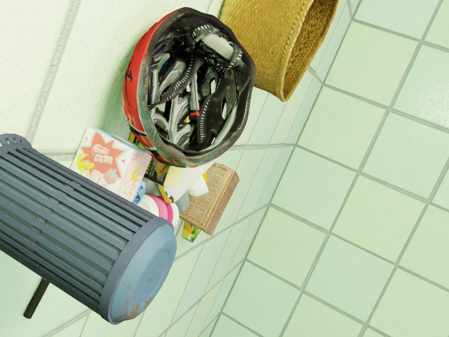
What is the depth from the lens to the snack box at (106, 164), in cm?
76.2
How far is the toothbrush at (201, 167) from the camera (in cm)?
111.9
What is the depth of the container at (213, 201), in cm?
132.4
